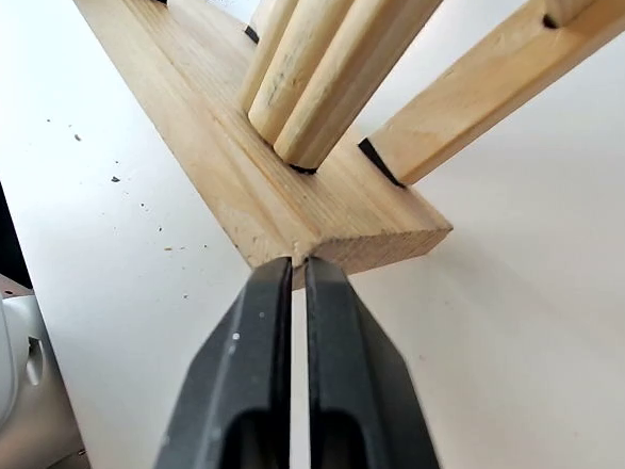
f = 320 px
I'd like the distance from the camera to the spot at pixel column 202, row 291.
Answer:
About 191 millimetres.
I'd like the distance from the camera to the spot at pixel column 310, row 54.
Answer:
About 103 millimetres.
I'd like the distance from the camera to the spot at pixel column 348, row 305.
Answer:
About 70 millimetres.
I'd like the distance from the camera to the spot at pixel column 204, row 173.
Answer:
About 122 millimetres.
I'd like the distance from the camera to the spot at pixel column 440, row 277.
Answer:
About 190 millimetres.
I'd like the distance from the camera to the spot at pixel column 76, row 106.
Answer:
About 299 millimetres.
